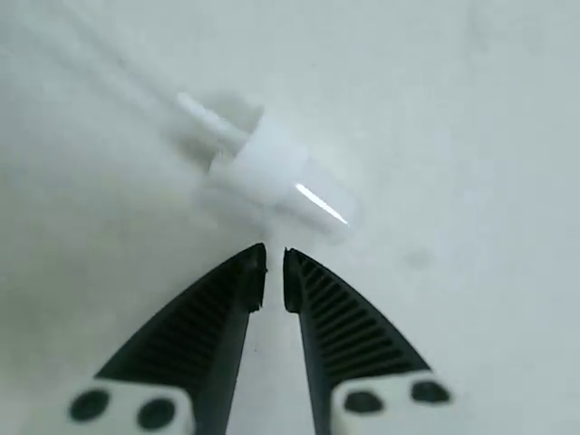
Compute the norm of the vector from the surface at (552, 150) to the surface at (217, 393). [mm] Approximately 172 mm.
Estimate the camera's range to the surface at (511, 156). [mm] The depth is 175 mm.
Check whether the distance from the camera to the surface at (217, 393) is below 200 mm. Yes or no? Yes.
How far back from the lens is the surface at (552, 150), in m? Approximately 0.181 m.
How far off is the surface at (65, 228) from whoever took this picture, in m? Approximately 0.138 m.
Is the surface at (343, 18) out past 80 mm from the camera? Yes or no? Yes.
